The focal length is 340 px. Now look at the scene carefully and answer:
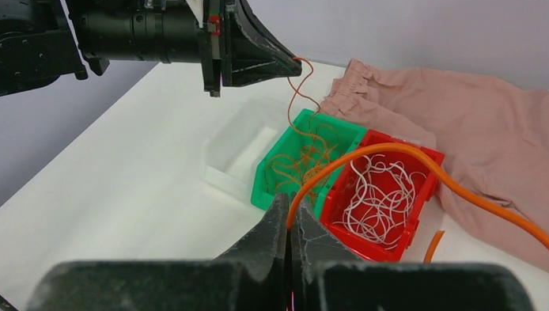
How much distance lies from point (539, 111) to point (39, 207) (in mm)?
927

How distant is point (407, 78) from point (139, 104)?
60.7cm

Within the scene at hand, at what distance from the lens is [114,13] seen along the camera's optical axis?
0.963 feet

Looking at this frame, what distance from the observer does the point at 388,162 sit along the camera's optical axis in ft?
1.747

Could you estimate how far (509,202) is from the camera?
1.502 feet

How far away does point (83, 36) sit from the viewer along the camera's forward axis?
297mm

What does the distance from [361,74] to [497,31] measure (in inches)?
9.49

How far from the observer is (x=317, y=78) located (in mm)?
759

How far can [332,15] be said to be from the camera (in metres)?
0.709

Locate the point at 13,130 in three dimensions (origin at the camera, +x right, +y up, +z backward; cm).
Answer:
(-53.7, 5.0, -72.9)

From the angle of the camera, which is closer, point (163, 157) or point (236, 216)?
point (236, 216)

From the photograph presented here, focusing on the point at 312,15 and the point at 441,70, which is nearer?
the point at 441,70

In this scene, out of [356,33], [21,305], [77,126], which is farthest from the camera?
[77,126]

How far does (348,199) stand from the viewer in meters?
0.513

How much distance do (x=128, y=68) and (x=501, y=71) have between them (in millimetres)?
858

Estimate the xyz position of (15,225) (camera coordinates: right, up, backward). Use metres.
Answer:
(-0.490, -0.132, -0.668)

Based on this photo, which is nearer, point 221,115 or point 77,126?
point 221,115

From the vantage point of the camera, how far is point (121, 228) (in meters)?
0.612

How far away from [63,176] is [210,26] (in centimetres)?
60.5

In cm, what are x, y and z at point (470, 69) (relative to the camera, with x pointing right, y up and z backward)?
(37.9, 16.6, -63.9)

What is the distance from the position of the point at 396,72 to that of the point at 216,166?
1.297ft

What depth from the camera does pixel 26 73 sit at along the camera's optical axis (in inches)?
11.03

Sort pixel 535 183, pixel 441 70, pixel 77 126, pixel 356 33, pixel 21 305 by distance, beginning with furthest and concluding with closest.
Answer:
pixel 77 126, pixel 356 33, pixel 441 70, pixel 21 305, pixel 535 183
